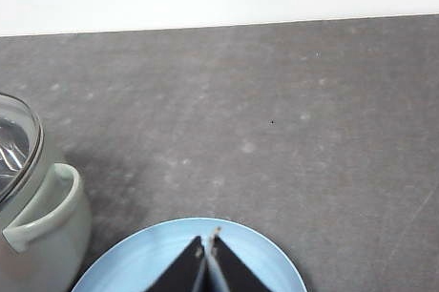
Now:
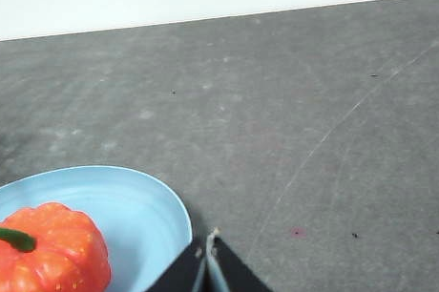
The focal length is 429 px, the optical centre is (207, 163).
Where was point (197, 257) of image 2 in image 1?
on the gripper
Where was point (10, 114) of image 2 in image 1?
[122, 131]
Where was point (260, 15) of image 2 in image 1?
[354, 21]
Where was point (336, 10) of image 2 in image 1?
[437, 23]
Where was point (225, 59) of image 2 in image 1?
[321, 82]
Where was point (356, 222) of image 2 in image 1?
out of view
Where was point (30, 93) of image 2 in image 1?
[136, 106]
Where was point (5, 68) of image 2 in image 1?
[107, 71]
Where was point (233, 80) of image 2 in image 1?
[331, 112]
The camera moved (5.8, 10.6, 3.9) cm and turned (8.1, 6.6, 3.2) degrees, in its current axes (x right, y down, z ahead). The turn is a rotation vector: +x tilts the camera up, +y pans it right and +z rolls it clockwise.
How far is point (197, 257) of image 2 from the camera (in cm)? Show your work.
In image 1: it moves with the camera, so can't triangulate
Depth: about 11.0 cm
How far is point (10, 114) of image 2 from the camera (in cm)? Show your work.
In image 1: (122, 131)
Lens distortion: small
Without the rotation = (122, 131) rotated by (-8.1, -6.6, -3.2) degrees = (69, 198)
Disparity in y = 198 - 114 = 84 px
Pixels from centre = 198 - 163 = 35 px
Depth = (focal length * move down - pixels from centre * move ahead) / disparity = (429 * 10.6 - 35 * 3.9) / 84 = (4547.4 - 136.5) / 84 = 4410.9 / 84 = 52.5 cm
